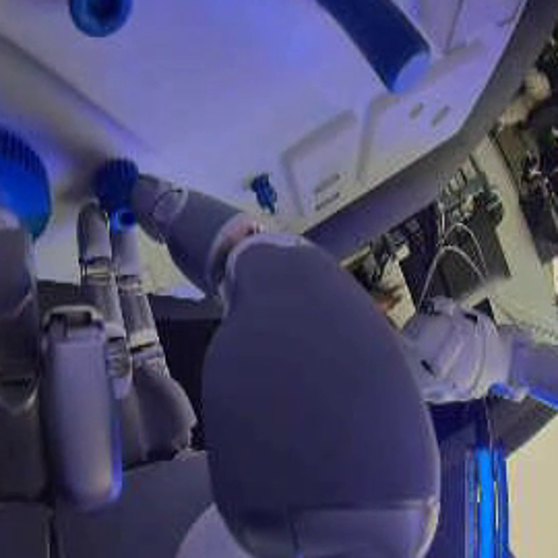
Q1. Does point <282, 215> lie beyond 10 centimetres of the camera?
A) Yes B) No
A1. A) Yes

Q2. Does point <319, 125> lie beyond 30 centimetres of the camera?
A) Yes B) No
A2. B) No

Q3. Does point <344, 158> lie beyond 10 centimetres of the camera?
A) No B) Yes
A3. B) Yes

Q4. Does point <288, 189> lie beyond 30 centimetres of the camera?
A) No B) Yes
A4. A) No

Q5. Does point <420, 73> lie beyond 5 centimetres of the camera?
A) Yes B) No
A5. A) Yes

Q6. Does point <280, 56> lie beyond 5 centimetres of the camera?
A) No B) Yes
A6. B) Yes

